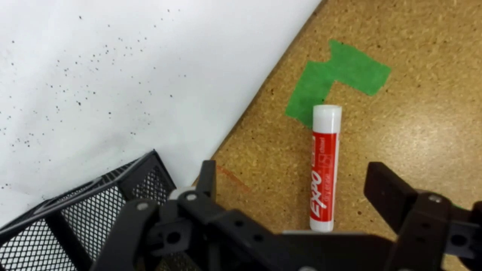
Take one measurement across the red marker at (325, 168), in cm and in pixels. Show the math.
True size ≈ 1.6 cm
Endpoints: (311, 168), (337, 168)
Size in the image = 337 - 311 = 26 px
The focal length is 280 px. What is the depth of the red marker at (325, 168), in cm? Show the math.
Depth = focal length * true size / size in the image = 280 * 1.6 / 26 = 17.2 cm
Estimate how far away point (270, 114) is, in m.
0.190
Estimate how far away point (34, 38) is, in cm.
17.8
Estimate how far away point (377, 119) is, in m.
0.190
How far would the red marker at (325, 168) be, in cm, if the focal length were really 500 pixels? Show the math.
Depth = focal length * true size / size in the image = 500 * 1.6 / 26 = 30.8 cm
